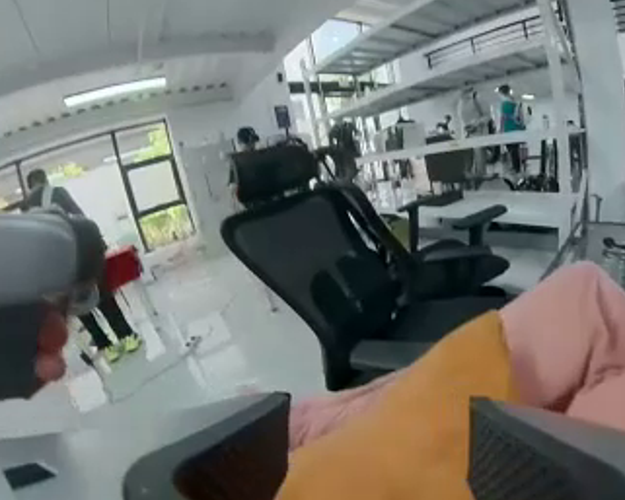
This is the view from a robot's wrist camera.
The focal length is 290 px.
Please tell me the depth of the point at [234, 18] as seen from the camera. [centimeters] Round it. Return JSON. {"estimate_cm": 280}
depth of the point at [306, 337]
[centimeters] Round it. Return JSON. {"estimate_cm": 193}
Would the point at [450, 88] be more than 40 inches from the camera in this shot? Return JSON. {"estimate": true}
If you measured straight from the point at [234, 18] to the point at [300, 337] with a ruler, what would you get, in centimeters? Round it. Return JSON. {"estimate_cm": 334}
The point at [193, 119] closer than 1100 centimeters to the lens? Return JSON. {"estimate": true}
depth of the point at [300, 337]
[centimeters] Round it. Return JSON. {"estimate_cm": 195}
